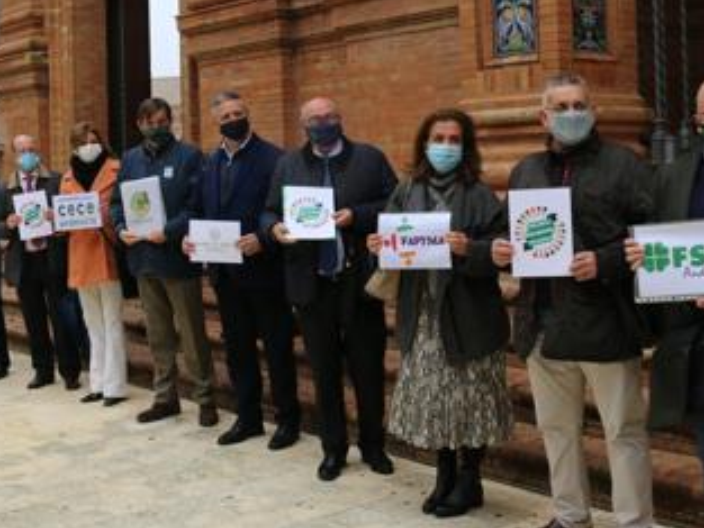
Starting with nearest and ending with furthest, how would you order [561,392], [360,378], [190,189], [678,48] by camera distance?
[561,392], [360,378], [190,189], [678,48]

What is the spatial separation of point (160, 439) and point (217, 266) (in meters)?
1.28

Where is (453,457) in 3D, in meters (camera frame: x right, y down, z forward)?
(0.52, 1.01, 5.66)

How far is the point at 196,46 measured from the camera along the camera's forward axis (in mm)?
11949

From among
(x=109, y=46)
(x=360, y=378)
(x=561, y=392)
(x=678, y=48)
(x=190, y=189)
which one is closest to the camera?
(x=561, y=392)

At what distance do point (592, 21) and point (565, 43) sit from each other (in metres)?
0.33

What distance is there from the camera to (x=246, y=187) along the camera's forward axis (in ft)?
22.9

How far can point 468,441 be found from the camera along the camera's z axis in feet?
17.7

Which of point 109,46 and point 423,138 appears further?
point 109,46

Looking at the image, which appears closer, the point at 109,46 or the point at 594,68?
the point at 594,68

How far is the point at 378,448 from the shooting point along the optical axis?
645cm

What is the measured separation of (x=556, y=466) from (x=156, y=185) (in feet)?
12.0

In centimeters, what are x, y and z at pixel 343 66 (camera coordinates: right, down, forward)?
(-9, -194, 1041)

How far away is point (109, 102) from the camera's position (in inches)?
572

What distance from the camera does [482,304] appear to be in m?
5.40

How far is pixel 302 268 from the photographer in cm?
636

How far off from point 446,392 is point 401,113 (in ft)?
15.2

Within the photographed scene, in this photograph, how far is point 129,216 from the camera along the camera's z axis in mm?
7555

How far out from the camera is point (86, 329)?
354 inches

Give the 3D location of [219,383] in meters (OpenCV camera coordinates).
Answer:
(-1.03, 0.93, 8.24)

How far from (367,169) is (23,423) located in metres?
3.45

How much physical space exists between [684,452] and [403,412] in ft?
4.72
